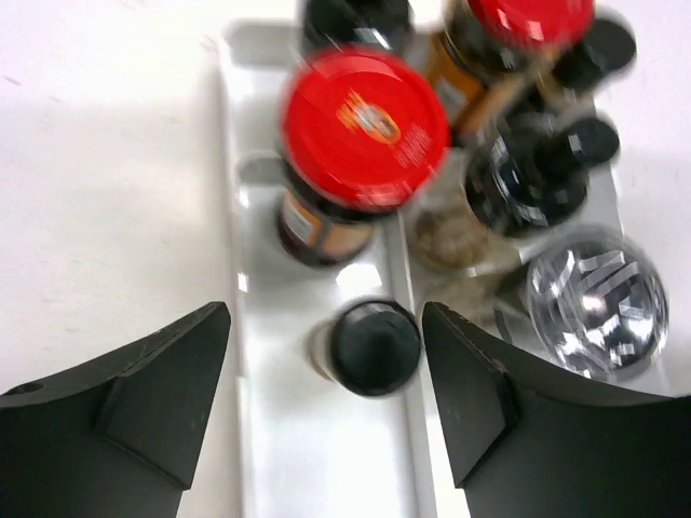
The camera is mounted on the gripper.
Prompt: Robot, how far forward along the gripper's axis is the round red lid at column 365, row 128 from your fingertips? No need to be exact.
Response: ~6 centimetres

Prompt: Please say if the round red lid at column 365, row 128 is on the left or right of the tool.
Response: right

